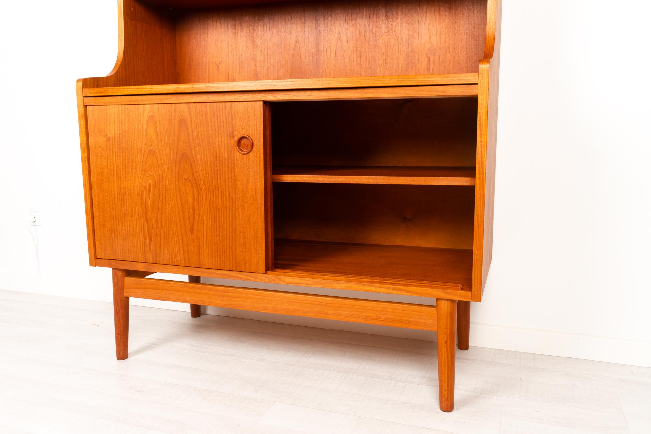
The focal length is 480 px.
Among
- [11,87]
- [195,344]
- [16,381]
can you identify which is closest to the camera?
[16,381]

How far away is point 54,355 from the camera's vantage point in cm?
132

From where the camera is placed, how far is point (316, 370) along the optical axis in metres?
1.22

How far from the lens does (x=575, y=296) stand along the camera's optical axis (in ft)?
4.20

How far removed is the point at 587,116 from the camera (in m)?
1.22

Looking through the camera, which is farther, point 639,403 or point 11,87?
point 11,87

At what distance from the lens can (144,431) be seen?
96 cm

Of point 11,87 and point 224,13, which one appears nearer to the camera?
point 224,13

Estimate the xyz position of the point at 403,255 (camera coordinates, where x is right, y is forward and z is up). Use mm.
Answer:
(200, 1235, -99)

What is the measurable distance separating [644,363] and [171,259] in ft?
3.98

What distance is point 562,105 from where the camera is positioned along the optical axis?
4.05 feet

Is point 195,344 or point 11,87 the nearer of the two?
point 195,344

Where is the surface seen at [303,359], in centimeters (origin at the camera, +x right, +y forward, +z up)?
(-6, 129, -38)

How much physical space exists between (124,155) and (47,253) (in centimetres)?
99

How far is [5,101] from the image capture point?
1.84 metres

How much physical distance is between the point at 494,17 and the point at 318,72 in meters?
0.51

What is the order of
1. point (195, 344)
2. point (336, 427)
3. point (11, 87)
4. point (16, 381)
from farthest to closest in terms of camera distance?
point (11, 87), point (195, 344), point (16, 381), point (336, 427)

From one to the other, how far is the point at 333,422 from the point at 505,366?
0.52 meters

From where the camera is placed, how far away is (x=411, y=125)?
1305 millimetres

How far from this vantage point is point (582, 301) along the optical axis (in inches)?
50.2

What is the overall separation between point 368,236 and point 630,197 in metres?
0.67

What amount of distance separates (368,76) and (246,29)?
1.32 ft

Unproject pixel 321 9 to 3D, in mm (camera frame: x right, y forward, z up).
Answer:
(-12, 1312, 566)
